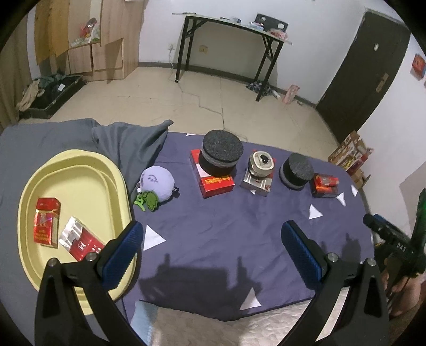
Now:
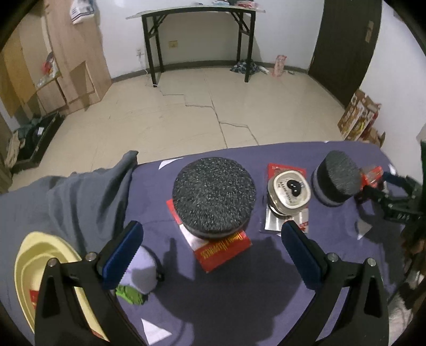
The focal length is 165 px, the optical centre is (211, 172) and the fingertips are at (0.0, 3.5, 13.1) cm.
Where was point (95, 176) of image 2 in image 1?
[140, 127]
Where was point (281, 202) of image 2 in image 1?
[255, 164]
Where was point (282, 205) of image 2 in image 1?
[255, 166]
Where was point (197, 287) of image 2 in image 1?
[195, 206]
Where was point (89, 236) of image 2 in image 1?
[128, 160]
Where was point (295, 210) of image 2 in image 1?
[262, 173]
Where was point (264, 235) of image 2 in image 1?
[242, 188]
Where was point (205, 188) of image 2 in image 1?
[220, 141]
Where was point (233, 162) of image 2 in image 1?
[235, 136]
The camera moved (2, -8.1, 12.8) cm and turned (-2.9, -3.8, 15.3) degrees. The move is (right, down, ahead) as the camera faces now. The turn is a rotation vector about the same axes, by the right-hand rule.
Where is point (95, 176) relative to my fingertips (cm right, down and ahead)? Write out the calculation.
In image 1: (140, 127)
Lens distortion: too large to triangulate
Estimated depth ~ 20.3 cm
Right of the camera ~ -17.3 cm
Down from the camera ~ 0.6 cm
Offset = (right, down, depth) - fingertips = (-17.3, 0.6, 20.3) - (0.0, 3.5, 13.1) = (-17.3, -2.9, 7.2) cm
Between the fingers? no
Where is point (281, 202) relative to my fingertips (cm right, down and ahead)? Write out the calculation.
In image 1: (255, 164)
Lens distortion: too large to triangulate
Estimated depth ~ 14.6 cm
Right of the camera ~ 6.8 cm
Down from the camera ~ 2.9 cm
Offset = (right, down, depth) - fingertips = (6.8, 2.9, 14.6) - (0.0, 3.5, 13.1) = (6.8, -0.6, 1.5) cm
Between the fingers? no
